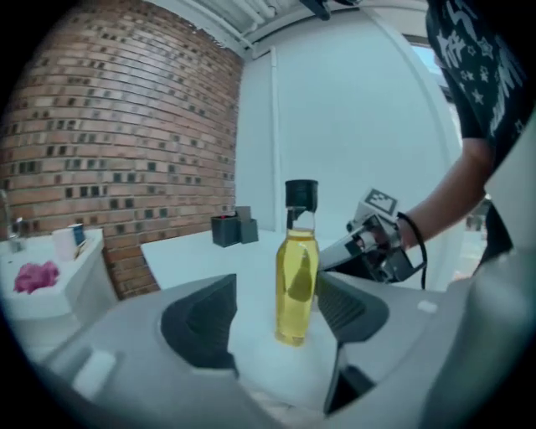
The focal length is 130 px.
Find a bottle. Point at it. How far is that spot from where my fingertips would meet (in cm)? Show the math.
Where the fingertips would meet: at (282, 270), depth ≈ 11.0 cm
Bottle: at (296, 261), depth ≈ 10.8 cm
Ahead = object depth - fingertip depth = 10.8 - 11.0 = -0.2 cm
Right of the fingertips ≈ 1.3 cm
Down from the fingertips ≈ -1.0 cm
Straight-line distance = √(ahead² + right² + down²) = √((-0.2)² + 1.3² + (-1.0)²) = 1.7 cm
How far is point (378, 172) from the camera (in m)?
0.462
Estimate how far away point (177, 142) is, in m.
0.549
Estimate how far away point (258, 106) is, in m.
0.768
